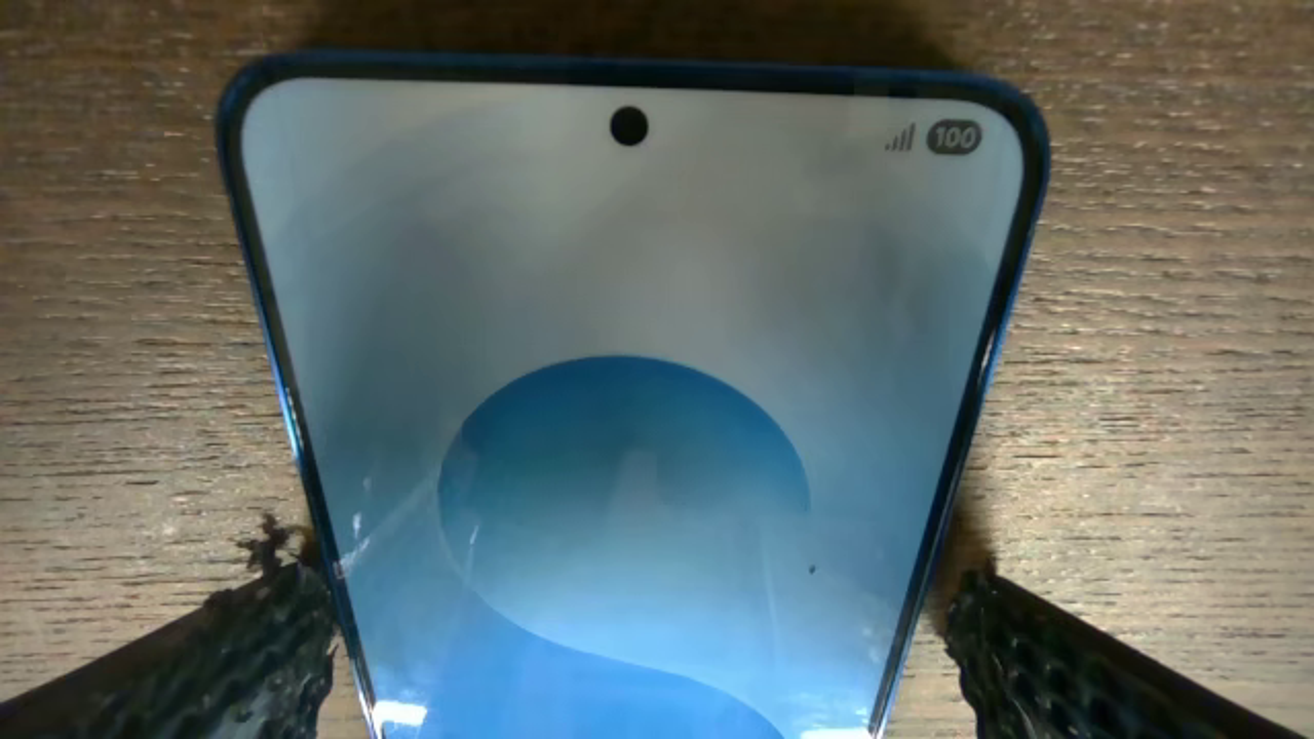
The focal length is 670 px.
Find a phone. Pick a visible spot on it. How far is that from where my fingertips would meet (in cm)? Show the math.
Where the fingertips would meet: pixel (651, 606), depth ≈ 9.5 cm
Phone: pixel (625, 308), depth ≈ 6.6 cm
Forward = object depth - fingertip depth = 6.6 - 9.5 = -2.9 cm
Right of the fingertips ≈ -0.2 cm
Down from the fingertips ≈ -4.0 cm
Straight-line distance = sqrt(forward^2 + right^2 + down^2) = sqrt((-2.9)^2 + (-0.2)^2 + (-4.0)^2) = 4.9 cm
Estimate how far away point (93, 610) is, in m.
0.099
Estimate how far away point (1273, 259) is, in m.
0.073
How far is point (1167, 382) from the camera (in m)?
0.080
